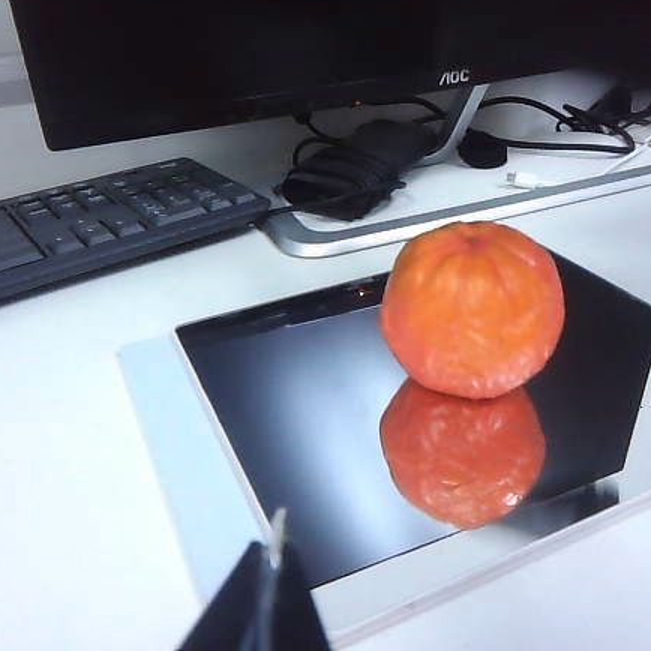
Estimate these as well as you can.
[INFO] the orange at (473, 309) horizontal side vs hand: Right.
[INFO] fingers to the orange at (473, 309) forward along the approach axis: 16.2 cm.
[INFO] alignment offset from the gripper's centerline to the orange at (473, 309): 5.9 cm right, then 5.3 cm down.
